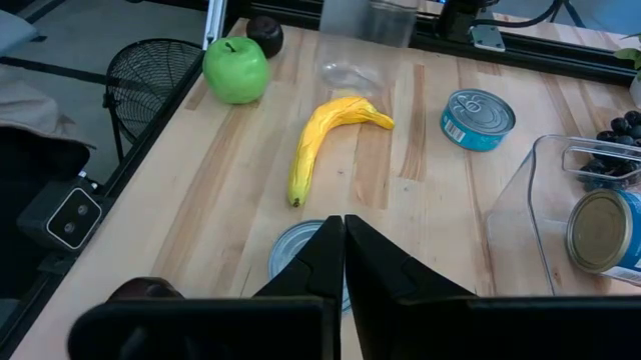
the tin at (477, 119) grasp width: 3.0 inches
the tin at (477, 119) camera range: 15.8 inches
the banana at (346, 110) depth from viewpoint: 15.6 inches
